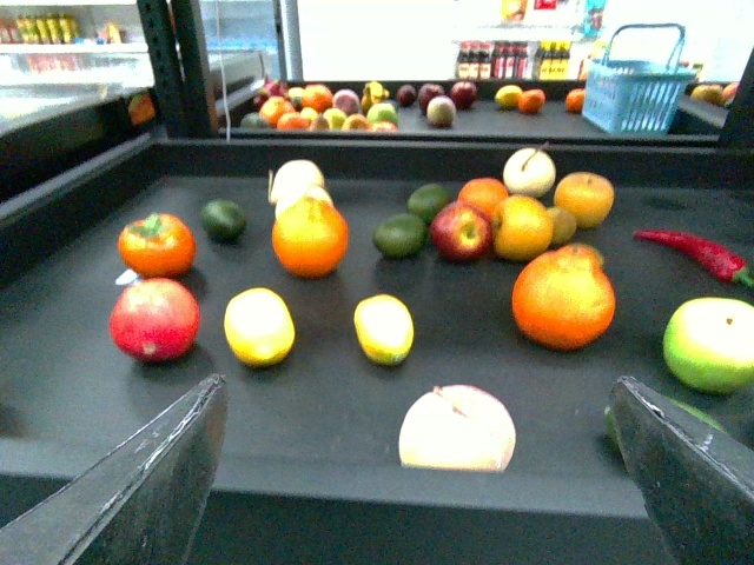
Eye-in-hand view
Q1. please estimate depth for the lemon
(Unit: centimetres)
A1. 45.6 cm

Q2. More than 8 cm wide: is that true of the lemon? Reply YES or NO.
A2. NO

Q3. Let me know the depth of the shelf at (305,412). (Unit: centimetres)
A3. 41.4 cm

